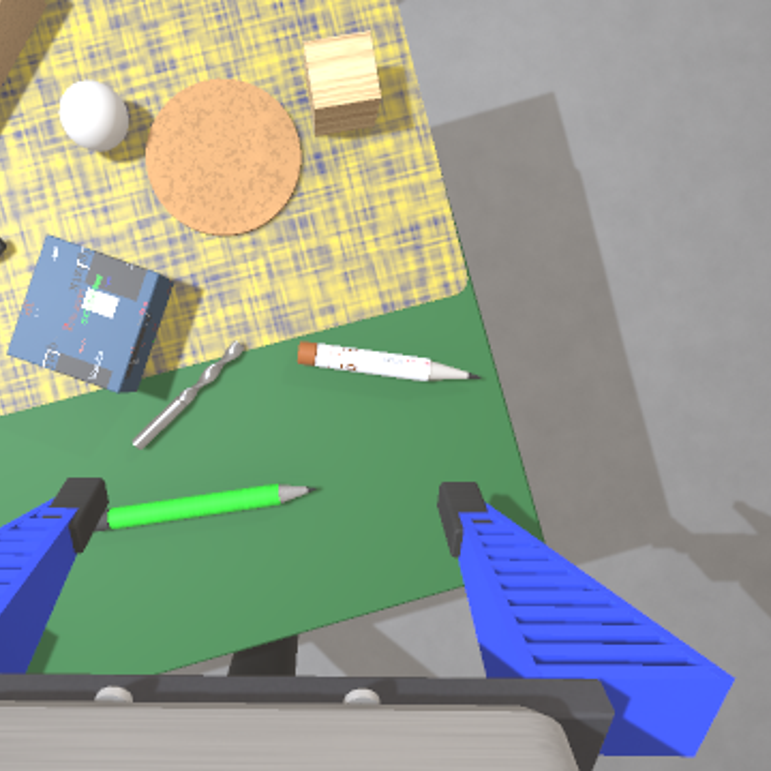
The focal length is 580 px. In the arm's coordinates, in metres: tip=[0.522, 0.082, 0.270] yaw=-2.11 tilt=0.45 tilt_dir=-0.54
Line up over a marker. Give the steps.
Marker: at (375, 363)
Where the gripper would land: (302, 414)
Offset right in the picture ≈ 0.047 m
Offset up in the picture ≈ 0.034 m
Picture right, in the arm's axes = (cos(yaw), sin(yaw)) = (cos(-2.11), sin(-2.11)) = (-0.513, -0.858)
Picture up, in the arm's axes = (-sin(yaw), cos(yaw)) = (0.858, -0.513)
Move = offset right × picture right + offset up × picture up = 0.047 × (-0.513, -0.858) + 0.034 × (0.858, -0.513) = (0.005, -0.058) m
New position = tip + move = (0.522, 0.082) + (0.005, -0.058) = (0.527, 0.024) m
Length of the move = √(0.005² + (-0.058)²) = 0.058 m
Already lined up (within 0.02 m)? 0.058 ≥ 0.02, so no
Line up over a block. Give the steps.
Block: at (341, 82)
Where the gripper would land: (302, 414)
Offset right in the picture ≈ 0.023 m
Offset up in the picture ≈ 0.198 m
Picture right, in the arm's axes = (cos(yaw), sin(yaw)) = (cos(-2.11), sin(-2.11)) = (-0.513, -0.858)
Picture up, in the arm's axes = (-sin(yaw), cos(yaw)) = (0.858, -0.513)
Move = offset right × picture right + offset up × picture up = 0.023 × (-0.513, -0.858) + 0.198 × (0.858, -0.513) = (0.158, -0.121) m
New position = tip + move = (0.522, 0.082) + (0.158, -0.121) = (0.680, -0.039) m
Length of the move = √(0.158² + (-0.121)²) = 0.199 m
Already lined up (within 0.02 m)? 0.199 ≥ 0.02, so no
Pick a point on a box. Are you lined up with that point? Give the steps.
Box: at (91, 315)
Where the gripper would land: (302, 414)
Offset right in the picture ≈ -0.125 m
Offset up in the picture ≈ 0.061 m
Picture right, in the arm's axes = (cos(yaw), sin(yaw)) = (cos(-2.11), sin(-2.11)) = (-0.513, -0.858)
Picture up, in the arm's axes = (-sin(yaw), cos(yaw)) = (0.858, -0.513)
Move = offset right × picture right + offset up × picture up = -0.125 × (-0.513, -0.858) + 0.061 × (0.858, -0.513) = (0.116, 0.076) m
New position = tip + move = (0.522, 0.082) + (0.116, 0.076) = (0.638, 0.158) m
Length of the move = √(0.116² + 0.076²) = 0.139 m
Lined up (within 0.02 m)? 0.139 ≥ 0.02, so no
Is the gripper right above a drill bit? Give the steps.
Drill bit: at (185, 399)
Where the gripper would land: (302, 414)
Offset right in the picture ≈ -0.076 m
Offset up in the picture ≈ 0.010 m
Picture right, in the arm's axes = (cos(yaw), sin(yaw)) = (cos(-2.11), sin(-2.11)) = (-0.513, -0.858)
Picture up, in the arm's axes = (-sin(yaw), cos(yaw)) = (0.858, -0.513)
Move = offset right × picture right + offset up × picture up = -0.076 × (-0.513, -0.858) + 0.010 × (0.858, -0.513) = (0.048, 0.060) m
New position = tip + move = (0.522, 0.082) + (0.048, 0.060) = (0.570, 0.142) m
Length of the move = √(0.048² + 0.060²) = 0.077 m
Lined up (within 0.02 m)? 0.077 ≥ 0.02, so no
